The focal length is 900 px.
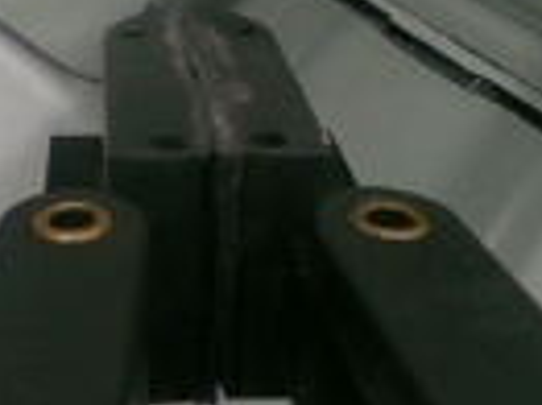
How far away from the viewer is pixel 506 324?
63 millimetres

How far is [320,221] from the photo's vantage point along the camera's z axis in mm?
74

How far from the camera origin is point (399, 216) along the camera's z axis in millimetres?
76

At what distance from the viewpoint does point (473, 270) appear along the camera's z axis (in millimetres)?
70

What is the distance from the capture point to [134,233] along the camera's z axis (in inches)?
2.76

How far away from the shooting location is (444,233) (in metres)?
0.074

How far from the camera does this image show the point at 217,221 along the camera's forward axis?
7.9 cm

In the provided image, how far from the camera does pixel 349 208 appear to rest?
7.5cm

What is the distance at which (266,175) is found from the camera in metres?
0.078
